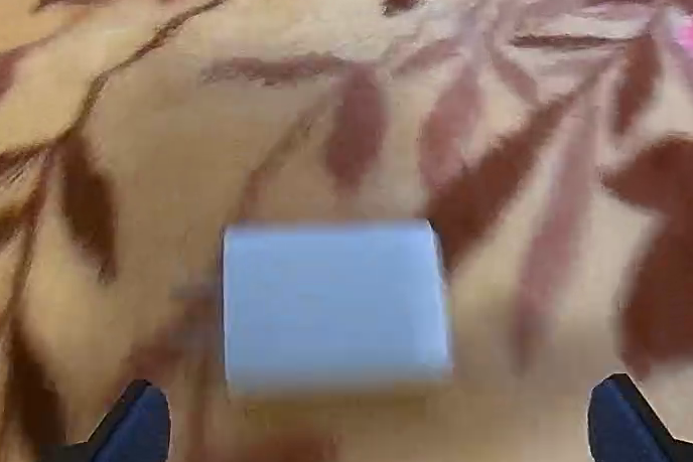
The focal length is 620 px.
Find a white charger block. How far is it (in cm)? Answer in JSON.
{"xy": [335, 310], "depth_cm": 14.0}
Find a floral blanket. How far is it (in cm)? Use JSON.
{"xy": [379, 58], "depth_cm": 20.9}
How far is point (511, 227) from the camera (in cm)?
17.8
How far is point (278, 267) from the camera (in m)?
0.14
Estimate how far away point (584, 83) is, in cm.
21.1
